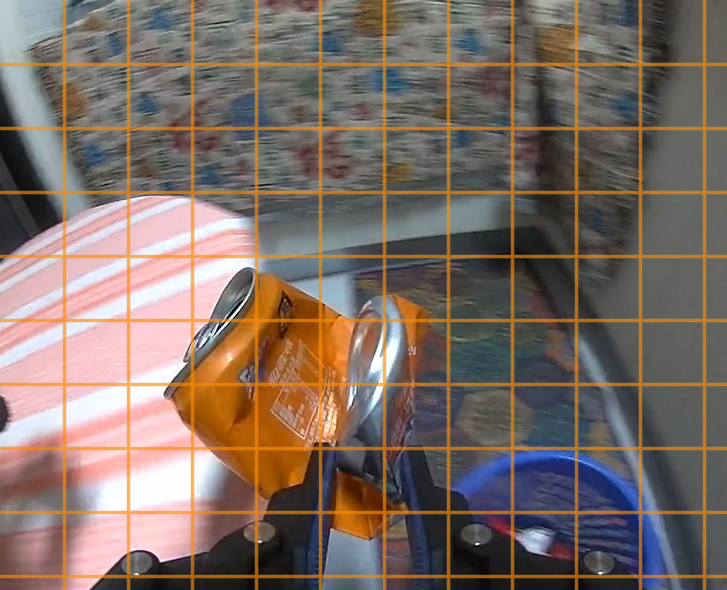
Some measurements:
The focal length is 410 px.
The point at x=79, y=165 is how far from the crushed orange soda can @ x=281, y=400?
Approximately 0.877 m.
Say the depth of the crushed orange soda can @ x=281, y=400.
Approximately 0.122 m.
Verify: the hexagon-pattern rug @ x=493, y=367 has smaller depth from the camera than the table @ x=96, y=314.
Nope.
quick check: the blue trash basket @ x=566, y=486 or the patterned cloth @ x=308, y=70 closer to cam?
The blue trash basket.
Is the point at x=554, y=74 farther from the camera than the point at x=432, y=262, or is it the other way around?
The point at x=432, y=262.
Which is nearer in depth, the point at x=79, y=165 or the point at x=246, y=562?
The point at x=246, y=562.
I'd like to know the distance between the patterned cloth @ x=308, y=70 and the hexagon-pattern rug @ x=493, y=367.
Approximately 0.660 m.
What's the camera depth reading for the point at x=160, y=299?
Approximately 0.324 m.
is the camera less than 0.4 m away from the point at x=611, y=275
Nope.
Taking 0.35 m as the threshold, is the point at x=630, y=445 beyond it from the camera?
Yep.
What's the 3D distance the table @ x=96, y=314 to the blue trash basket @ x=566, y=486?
Approximately 0.546 m.
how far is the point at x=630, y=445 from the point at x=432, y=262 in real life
Approximately 0.639 m.
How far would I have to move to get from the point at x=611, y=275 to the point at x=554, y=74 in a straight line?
Approximately 0.370 m.
